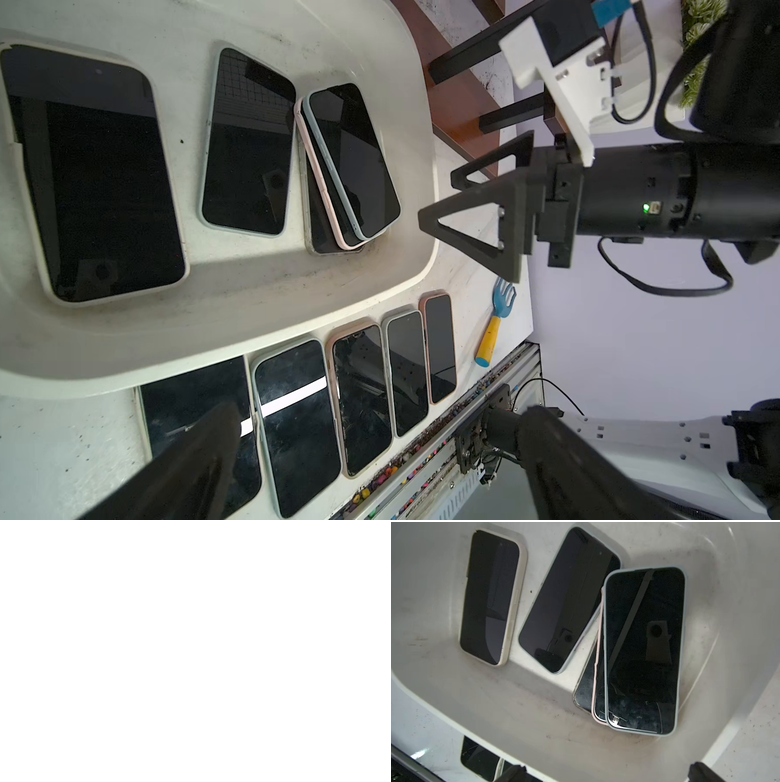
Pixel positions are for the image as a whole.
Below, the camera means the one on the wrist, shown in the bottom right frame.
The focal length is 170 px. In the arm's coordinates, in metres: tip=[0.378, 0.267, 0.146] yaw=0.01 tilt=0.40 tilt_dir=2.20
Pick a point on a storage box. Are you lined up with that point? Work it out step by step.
Storage box: at (548, 742)
Going straight down, the gripper lands at: (627, 713)
Gap right in the picture: about -0.088 m
Gap up in the picture: about -0.037 m
Picture right, in the arm's axes = (cos(yaw), sin(yaw)) = (cos(0.01), sin(0.01)) = (1.000, 0.010)
Picture up, in the arm's axes = (-sin(yaw), cos(yaw)) = (-0.010, 1.000)
Move = gap right * picture right + gap up * picture up = -0.088 * (1.000, 0.010) + (-0.037) * (-0.010, 1.000) = (-0.088, -0.038) m
Target = tip + move = (0.378, 0.267) + (-0.088, -0.038) = (0.290, 0.229) m
Distance to move = sqrt((-0.088)^2 + (-0.038)^2) = 0.096 m
Lined up (within 0.02 m)? 0.096 >= 0.02, so no
